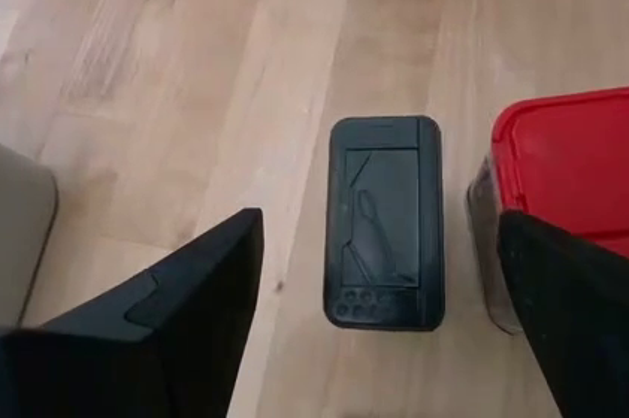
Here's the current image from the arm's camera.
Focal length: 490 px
How far is the red tin at (608, 185) from the fingertips, broken down into sideways, up-down and forward-back in millimetres? right by 58 millimeters / up by 7 millimeters / forward by 14 millimeters
Determine the axial distance between the fingertips and the dark tin at (386, 223). (Unit: millimetres) 16 millimeters
How far should you strafe to line up with the dark tin at (386, 223) in millimetres? right by 3 millimeters
